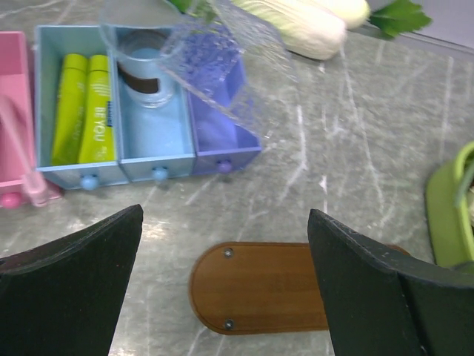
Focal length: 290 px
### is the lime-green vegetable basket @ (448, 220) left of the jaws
nope

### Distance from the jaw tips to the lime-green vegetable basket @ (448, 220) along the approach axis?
Still 12.6 centimeters.

